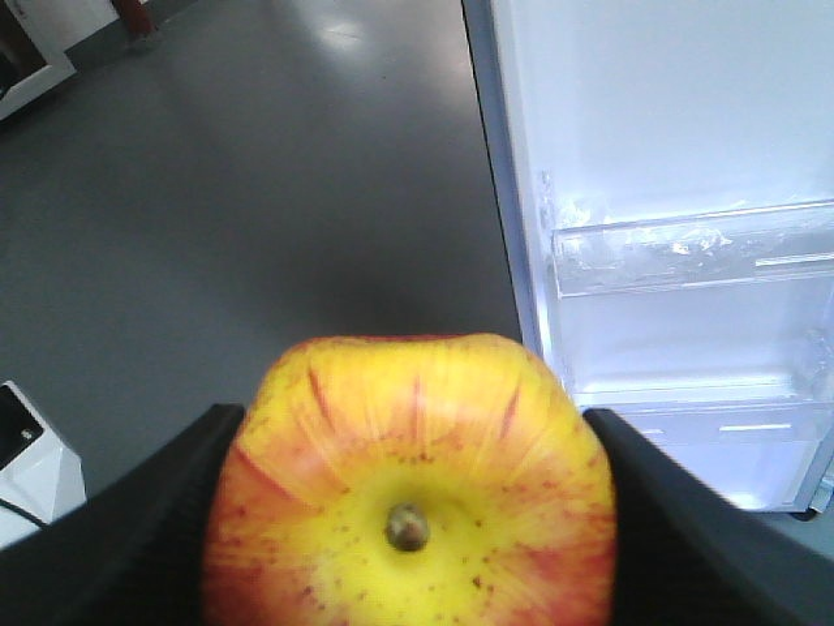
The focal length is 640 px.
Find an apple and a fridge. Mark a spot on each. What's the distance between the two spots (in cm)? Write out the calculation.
Apple: pixel (415, 481), depth ≈ 9.3 cm
Fridge: pixel (661, 131), depth ≈ 53.5 cm
Difference in the image plane ≈ 25.8 cm
Depth difference = 53.5 − 9.3 = 44.2 cm
Distance = √(difference in the image plane² + depth difference²) = √(25.8² + 44.2²) = 51.2 cm
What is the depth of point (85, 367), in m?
1.718
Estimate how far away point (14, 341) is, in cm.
186.4
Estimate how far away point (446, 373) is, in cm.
9.7
